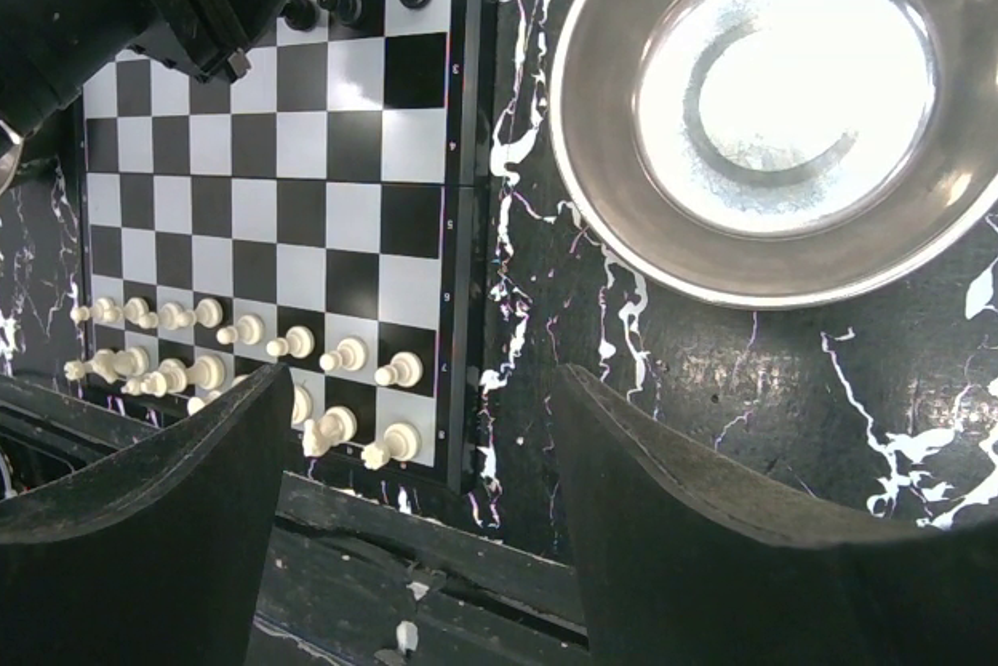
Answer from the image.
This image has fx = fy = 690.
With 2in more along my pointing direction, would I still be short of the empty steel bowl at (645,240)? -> Yes.
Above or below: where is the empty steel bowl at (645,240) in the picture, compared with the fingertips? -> Above.
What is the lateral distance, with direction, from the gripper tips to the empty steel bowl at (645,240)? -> Right: 3.0in.
